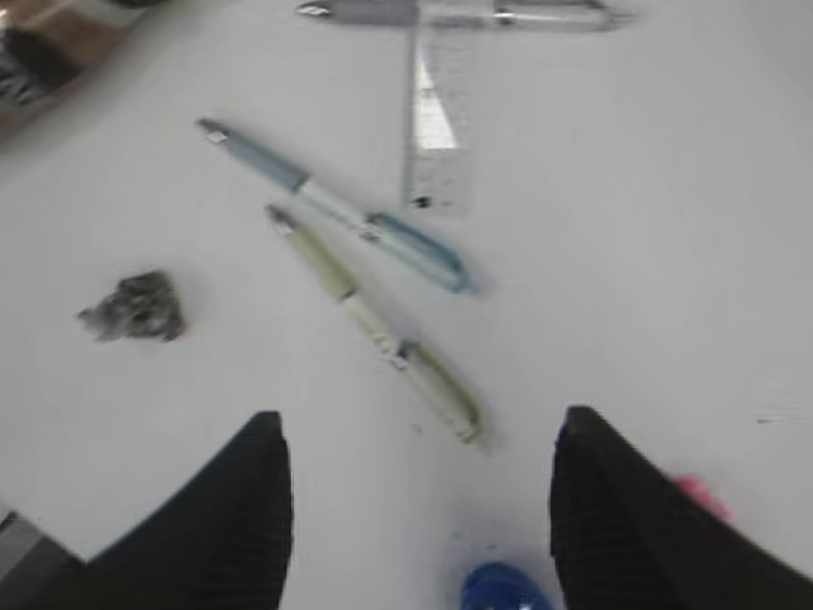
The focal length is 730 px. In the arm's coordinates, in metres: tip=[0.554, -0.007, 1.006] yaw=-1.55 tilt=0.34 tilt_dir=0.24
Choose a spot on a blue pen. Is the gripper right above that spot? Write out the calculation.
Blue pen: pixel (377, 228)
Going straight down, the gripper lands at: (443, 286)
Offset right in the picture ≈ -0.029 m
Offset up in the picture ≈ 0.027 m
Picture right, in the arm's axes = (cos(yaw), sin(yaw)) = (cos(-1.55), sin(-1.55)) = (0.021, -1.000)
Picture up, in the arm's axes = (-sin(yaw), cos(yaw)) = (1.000, 0.021)
Move = offset right × picture right + offset up × picture up = -0.029 × (0.021, -1.000) + 0.027 × (1.000, 0.021) = (0.026, 0.030) m
New position = tip + move = (0.554, -0.007) + (0.026, 0.030) = (0.580, 0.023) m
Distance to move = √(0.026² + 0.030²) = 0.040 m
Lined up (within 0.02 m)? 0.040 ≥ 0.02, so no
